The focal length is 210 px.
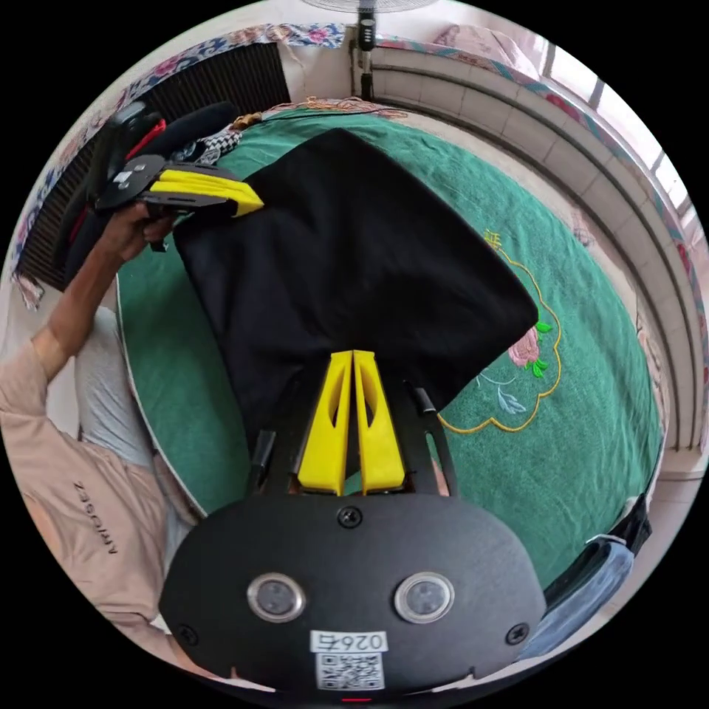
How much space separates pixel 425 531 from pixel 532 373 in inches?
10.06

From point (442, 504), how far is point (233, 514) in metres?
0.059

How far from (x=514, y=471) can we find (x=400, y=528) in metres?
0.237

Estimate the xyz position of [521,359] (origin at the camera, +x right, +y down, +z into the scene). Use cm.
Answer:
(20.3, -0.3, 20.3)

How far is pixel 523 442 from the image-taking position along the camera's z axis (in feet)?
0.603

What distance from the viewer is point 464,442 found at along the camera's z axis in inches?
7.61

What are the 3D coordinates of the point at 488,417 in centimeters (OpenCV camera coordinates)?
(14.8, 6.1, 19.5)

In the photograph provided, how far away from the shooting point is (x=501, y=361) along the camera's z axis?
206 mm

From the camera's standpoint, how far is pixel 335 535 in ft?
0.135

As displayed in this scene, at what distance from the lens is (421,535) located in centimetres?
4.0

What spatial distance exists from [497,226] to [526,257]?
0.066 meters

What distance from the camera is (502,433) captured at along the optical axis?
189 mm

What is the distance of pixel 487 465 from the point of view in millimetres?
185

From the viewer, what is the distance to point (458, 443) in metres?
0.194

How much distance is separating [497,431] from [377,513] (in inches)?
8.44

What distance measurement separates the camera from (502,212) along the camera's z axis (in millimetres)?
237

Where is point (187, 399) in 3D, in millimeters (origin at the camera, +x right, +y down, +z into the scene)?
(-223, 49, 222)

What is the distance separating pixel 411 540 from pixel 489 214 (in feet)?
1.314
